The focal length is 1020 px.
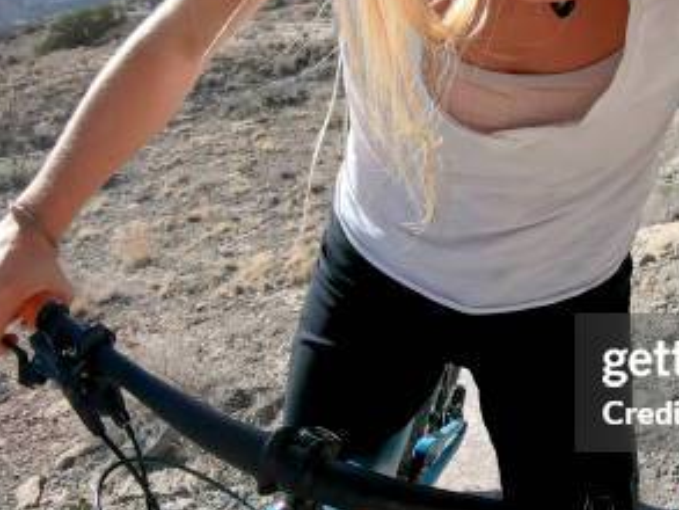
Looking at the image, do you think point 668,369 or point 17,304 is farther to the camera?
point 668,369

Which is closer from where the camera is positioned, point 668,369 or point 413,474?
point 413,474

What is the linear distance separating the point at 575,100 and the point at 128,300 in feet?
15.7

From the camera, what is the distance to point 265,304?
5273 mm

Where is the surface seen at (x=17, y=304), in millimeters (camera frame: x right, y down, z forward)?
(-454, 71, 1510)

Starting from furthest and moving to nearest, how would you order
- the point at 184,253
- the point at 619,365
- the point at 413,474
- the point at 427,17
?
the point at 184,253, the point at 413,474, the point at 619,365, the point at 427,17

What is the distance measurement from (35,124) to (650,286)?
9537mm

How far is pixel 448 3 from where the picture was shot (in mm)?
1610

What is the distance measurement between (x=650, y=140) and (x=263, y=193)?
19.9ft

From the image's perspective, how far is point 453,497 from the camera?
1195 mm

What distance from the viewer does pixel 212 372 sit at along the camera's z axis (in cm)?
454

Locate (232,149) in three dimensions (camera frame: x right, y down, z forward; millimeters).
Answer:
(-923, -926, 9129)

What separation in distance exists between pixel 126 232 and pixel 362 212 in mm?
5460

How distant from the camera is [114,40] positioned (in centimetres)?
2173

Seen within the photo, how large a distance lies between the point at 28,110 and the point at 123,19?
11527mm

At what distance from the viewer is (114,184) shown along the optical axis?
28.7 feet

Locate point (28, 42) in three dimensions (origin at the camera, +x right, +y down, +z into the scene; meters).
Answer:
(-8.16, -5.62, 28.12)

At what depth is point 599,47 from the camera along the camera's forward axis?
5.07 feet

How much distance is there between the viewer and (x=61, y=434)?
14.4 ft

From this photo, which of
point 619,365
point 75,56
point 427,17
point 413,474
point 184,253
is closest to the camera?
point 427,17

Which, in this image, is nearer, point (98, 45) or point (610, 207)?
point (610, 207)

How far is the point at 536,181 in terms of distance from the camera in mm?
1625

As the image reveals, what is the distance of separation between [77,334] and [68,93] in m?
13.1
